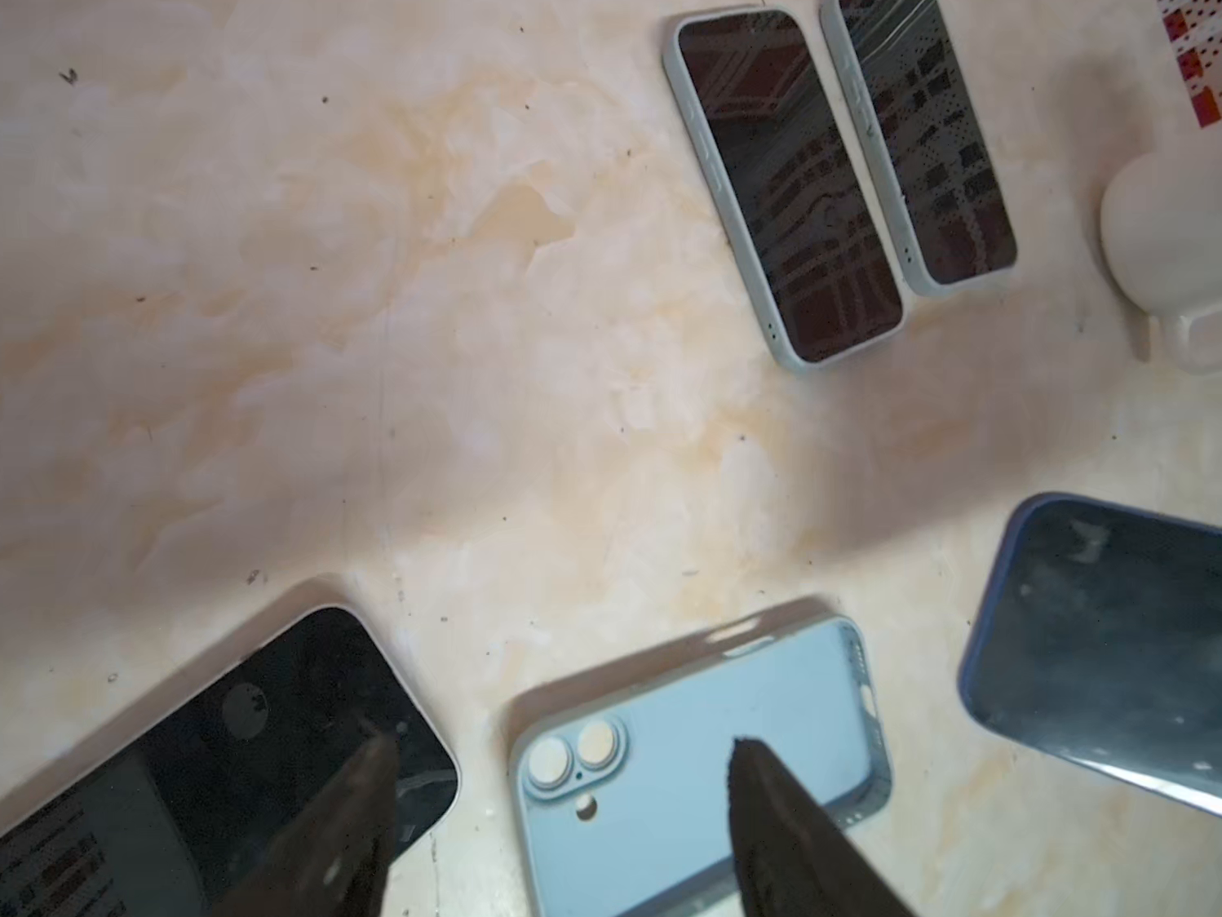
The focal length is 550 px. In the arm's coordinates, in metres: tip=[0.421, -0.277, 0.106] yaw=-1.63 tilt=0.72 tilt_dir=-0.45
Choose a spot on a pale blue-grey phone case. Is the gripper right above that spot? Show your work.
Pale blue-grey phone case: pixel (625, 835)
Going straight down, the gripper lands at: (467, 680)
Offset right in the picture ≈ 0.057 m
Offset up in the picture ≈ -0.052 m
Picture right, in the arm's axes = (cos(yaw), sin(yaw)) = (cos(-1.63), sin(-1.63)) = (-0.059, -0.998)
Picture up, in the arm's axes = (-sin(yaw), cos(yaw)) = (0.998, -0.059)
Move = offset right * picture right + offset up * picture up = 0.057 * (-0.059, -0.998) + (-0.052) * (0.998, -0.059) = (-0.055, -0.054) m
Target = tip + move = (0.421, -0.277) + (-0.055, -0.054) = (0.366, -0.331) m
Length of the move = sqrt((-0.055)^2 + (-0.054)^2) = 0.077 m
Lined up (within 0.02 m)? 0.077 >= 0.02, so no
